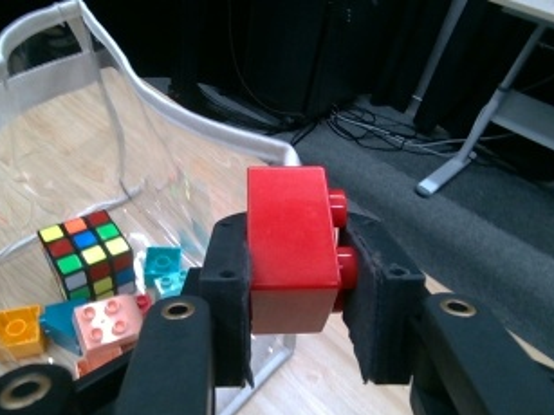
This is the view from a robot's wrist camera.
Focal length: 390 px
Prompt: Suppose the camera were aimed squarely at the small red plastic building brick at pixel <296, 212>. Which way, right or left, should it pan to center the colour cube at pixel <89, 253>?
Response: left

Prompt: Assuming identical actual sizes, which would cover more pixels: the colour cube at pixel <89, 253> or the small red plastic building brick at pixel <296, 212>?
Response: the small red plastic building brick

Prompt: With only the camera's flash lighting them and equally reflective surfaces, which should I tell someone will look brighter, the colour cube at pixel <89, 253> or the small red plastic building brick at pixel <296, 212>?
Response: the small red plastic building brick

